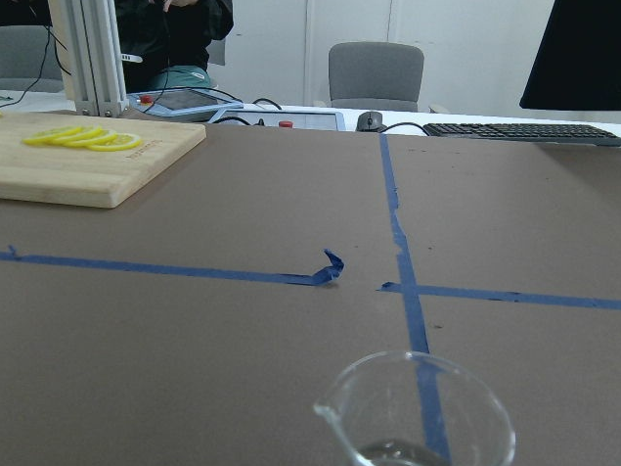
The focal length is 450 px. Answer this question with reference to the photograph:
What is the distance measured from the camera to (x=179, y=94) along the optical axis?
1.229m

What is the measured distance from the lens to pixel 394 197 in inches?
16.99

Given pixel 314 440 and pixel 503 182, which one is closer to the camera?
pixel 314 440

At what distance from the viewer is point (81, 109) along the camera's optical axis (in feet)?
2.084

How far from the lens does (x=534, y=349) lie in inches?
9.57

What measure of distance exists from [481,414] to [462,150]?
0.444 metres

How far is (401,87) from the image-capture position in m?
2.112

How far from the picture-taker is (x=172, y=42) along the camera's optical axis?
5.093 feet

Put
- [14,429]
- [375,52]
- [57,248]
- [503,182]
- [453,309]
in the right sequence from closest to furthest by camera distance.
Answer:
[14,429]
[453,309]
[57,248]
[503,182]
[375,52]

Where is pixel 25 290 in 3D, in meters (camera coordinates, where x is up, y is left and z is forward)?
(-0.035, 0.172, 0.274)

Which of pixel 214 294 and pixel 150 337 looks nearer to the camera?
pixel 150 337

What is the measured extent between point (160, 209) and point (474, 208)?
0.919ft

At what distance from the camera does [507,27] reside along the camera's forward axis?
230.1cm

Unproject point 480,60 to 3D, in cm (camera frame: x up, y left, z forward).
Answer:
(91.0, -89.7, 237.6)

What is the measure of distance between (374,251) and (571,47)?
0.517 meters

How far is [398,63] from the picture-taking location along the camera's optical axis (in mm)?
2067

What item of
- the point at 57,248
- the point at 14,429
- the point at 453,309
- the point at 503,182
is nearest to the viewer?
the point at 14,429

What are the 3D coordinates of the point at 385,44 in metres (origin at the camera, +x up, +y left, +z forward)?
(0.857, -0.343, 2.054)

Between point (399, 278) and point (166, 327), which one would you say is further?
point (399, 278)

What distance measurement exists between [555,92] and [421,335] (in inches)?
22.90

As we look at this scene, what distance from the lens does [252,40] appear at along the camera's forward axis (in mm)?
2393

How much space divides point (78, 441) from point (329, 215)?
252 millimetres

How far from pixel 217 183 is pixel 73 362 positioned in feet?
0.824
